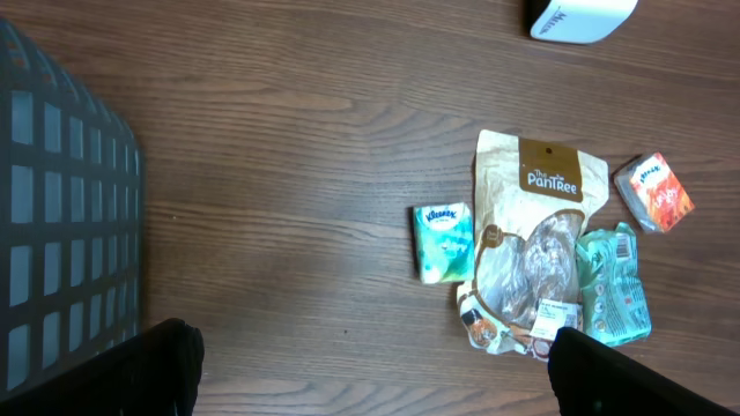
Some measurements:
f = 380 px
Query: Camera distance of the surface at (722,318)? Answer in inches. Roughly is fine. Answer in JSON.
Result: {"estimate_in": 17}
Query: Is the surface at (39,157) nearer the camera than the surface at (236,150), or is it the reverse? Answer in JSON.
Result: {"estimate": "surface at (39,157)"}
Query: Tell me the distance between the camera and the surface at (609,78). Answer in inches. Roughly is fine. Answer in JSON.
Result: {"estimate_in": 17}
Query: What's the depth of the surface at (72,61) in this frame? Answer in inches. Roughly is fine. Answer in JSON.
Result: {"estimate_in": 14}
